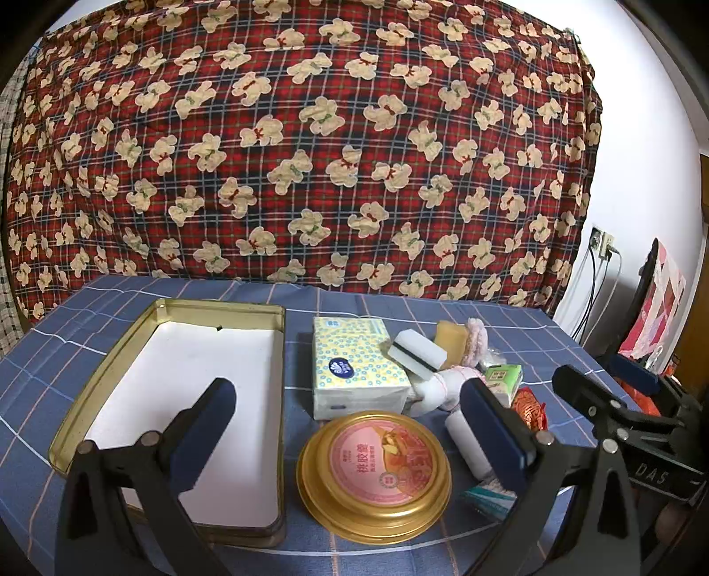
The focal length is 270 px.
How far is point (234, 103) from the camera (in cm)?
33.6
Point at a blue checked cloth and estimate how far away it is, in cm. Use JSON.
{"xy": [523, 339], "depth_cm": 46.9}
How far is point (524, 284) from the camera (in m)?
0.603
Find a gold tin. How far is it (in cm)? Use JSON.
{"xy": [372, 475], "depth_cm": 15.3}
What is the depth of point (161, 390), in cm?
22.8
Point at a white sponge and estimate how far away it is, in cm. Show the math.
Position in the image: (422, 356)
Edges: (394, 338), (439, 368)
Size in pixels = √((439 − 394)² + (368 − 338)²) = 54 px
Physical size ≈ 5.3 cm
Distance = focal length × physical size ÷ size in pixels = 270 × 5.3 ÷ 54 = 26.5 cm
